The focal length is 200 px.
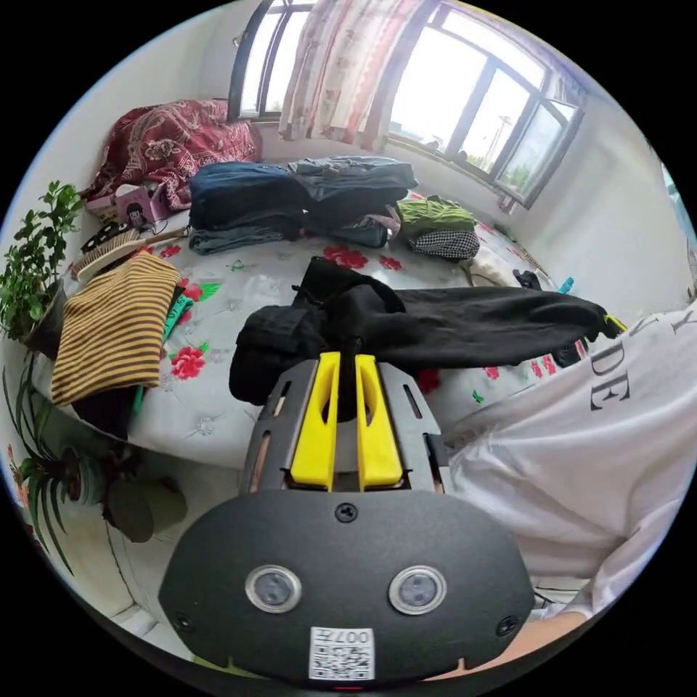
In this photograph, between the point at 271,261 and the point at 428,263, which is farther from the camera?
the point at 428,263

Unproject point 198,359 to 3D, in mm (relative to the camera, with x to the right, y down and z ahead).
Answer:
(-306, 12, 338)

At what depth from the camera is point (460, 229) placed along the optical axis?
59.9 cm

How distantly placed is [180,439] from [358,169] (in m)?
0.746

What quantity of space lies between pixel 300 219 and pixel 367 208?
21.9 centimetres

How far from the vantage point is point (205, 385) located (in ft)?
1.035

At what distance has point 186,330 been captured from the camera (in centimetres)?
35.9

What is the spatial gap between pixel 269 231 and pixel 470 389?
2.443 ft

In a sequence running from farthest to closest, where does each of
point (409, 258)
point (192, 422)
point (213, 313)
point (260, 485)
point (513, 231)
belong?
point (513, 231) → point (409, 258) → point (213, 313) → point (192, 422) → point (260, 485)

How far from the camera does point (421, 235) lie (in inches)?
24.60

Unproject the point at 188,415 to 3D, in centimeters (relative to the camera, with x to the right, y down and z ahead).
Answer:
(-28.8, 11.0, 27.9)

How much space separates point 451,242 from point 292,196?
0.568 metres

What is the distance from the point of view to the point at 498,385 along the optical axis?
0.500m

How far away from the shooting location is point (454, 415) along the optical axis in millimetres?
413

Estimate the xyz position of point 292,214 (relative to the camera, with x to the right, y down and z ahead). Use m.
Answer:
(-0.194, -0.444, 0.553)

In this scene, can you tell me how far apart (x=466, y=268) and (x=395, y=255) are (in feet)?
1.133

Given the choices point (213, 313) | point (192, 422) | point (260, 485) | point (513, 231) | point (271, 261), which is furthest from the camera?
point (513, 231)

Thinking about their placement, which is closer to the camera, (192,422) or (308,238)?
(192,422)

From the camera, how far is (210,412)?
29.5 cm

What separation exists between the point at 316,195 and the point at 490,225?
7.252 ft

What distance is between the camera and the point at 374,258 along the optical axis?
0.641 meters

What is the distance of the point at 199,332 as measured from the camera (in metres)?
0.367

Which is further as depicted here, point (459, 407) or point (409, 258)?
point (409, 258)
